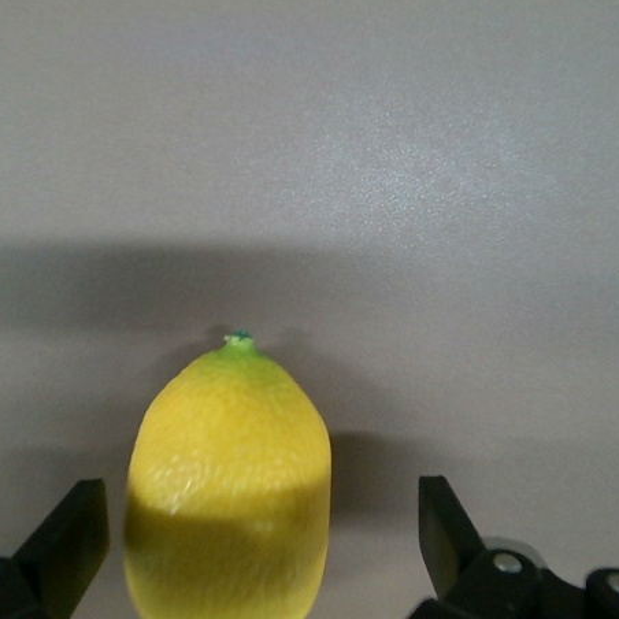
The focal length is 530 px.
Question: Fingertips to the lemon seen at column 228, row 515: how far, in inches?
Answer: 1.4 in

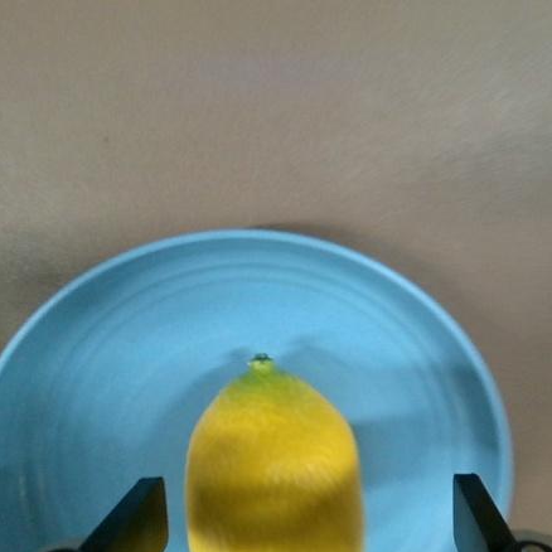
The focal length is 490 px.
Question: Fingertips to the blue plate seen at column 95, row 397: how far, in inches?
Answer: 3.6 in

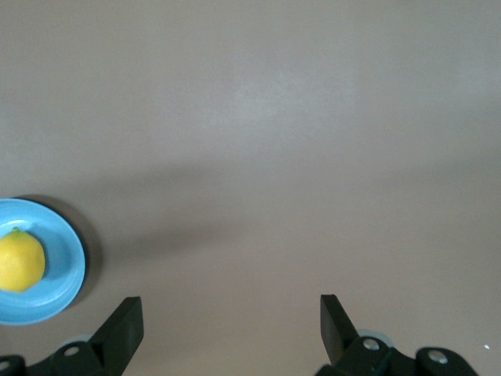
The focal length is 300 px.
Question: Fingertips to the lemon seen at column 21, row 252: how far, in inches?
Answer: 16.3 in

